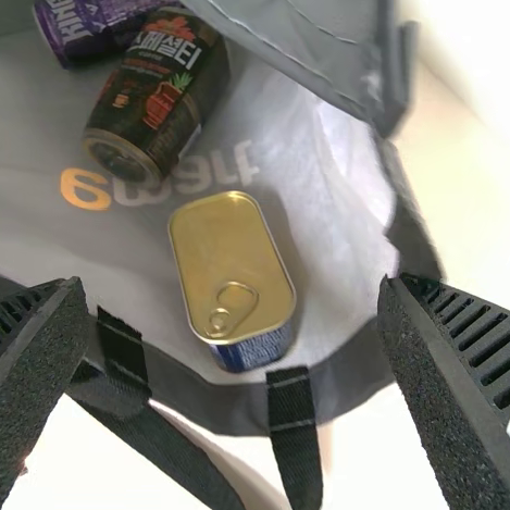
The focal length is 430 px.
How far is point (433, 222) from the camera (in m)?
0.30
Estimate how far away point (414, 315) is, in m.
0.09
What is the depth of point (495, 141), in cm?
31.8
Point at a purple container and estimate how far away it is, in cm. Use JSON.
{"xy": [95, 22], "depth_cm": 35.1}
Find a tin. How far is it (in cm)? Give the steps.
Position in the image: (225, 245)
Edges: (205, 197), (262, 367)
Span in the image = √((262 − 205)² + (367 − 197)²) = 179 px
True span ≈ 10.7 cm
Distance = focal length × true span / span in the image = 430 × 10.7 / 179 = 25.7 cm
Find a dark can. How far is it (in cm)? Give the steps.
Position in the image: (157, 98)
Edges: (116, 70), (200, 125)
Span in the image = √((200 − 116)² + (125 − 70)²) = 100 px
True span ≈ 6.8 cm
Distance = focal length × true span / span in the image = 430 × 6.8 / 100 = 29.2 cm
